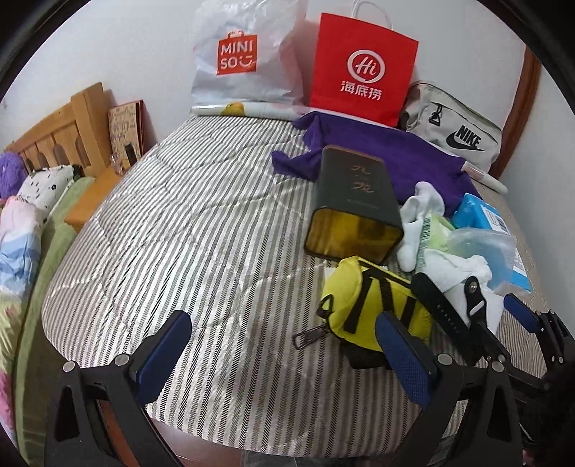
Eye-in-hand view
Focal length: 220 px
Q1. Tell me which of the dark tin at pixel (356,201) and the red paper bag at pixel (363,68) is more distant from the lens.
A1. The red paper bag.

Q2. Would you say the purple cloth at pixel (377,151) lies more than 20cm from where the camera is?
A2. Yes.

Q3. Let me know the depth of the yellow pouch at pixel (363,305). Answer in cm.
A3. 16.9cm.

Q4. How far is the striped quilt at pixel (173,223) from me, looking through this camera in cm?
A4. 22.1cm.

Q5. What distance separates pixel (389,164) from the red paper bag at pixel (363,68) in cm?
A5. 24.9cm.

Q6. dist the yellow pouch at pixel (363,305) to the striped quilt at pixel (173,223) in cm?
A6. 20.9cm.

